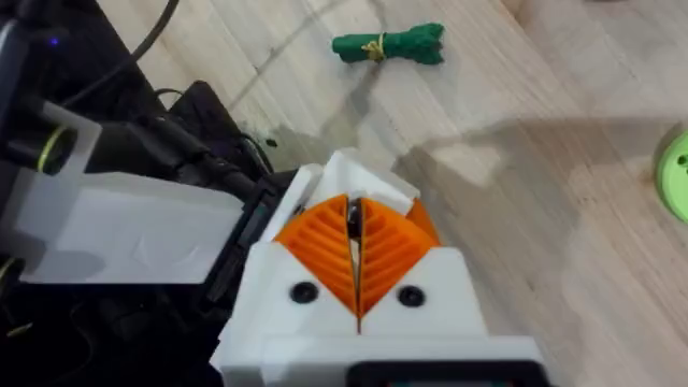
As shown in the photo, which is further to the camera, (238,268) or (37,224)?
(238,268)

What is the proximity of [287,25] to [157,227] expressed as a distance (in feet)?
0.94

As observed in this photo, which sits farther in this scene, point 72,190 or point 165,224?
point 165,224

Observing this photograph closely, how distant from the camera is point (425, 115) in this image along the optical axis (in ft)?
1.23

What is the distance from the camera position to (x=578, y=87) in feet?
1.08

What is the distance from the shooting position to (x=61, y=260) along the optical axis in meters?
0.18

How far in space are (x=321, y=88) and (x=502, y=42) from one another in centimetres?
17.6

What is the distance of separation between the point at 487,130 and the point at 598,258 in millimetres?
147

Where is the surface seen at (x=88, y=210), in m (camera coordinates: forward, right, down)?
(0.177, -0.117, 0.010)

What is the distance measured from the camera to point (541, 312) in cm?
36.5

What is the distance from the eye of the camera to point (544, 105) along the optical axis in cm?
33.9

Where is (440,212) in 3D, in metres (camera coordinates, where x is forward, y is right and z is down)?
(0.384, 0.089, 0.024)

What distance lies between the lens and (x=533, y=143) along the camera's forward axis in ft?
1.14

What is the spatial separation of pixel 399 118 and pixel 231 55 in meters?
0.20

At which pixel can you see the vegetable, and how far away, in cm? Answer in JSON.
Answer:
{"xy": [387, 46], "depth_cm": 35.8}

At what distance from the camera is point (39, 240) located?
0.17 metres

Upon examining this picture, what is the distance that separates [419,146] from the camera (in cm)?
38.2

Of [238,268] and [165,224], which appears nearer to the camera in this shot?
[165,224]
